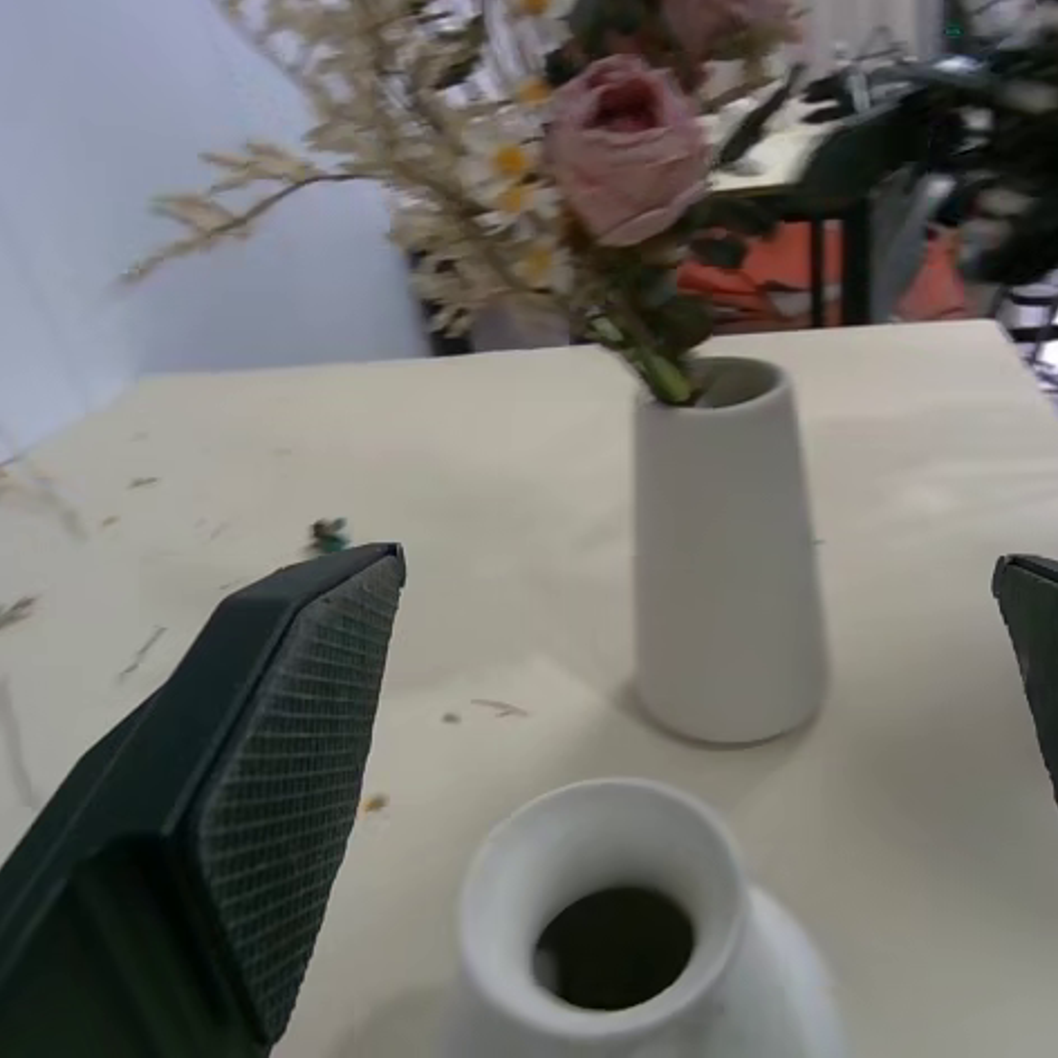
### Any idea how wide the tall vase @ (x=709, y=637) is? Reply in plain English.
About 6.8cm.

### What's the span of the tall vase @ (x=709, y=637) along its longest direction? Reply in plain English.
Around 15.2cm long.

### In this picture, how far from the camera is the tall vase @ (x=709, y=637)? Reply in plain English.
Depth: 34.2cm.

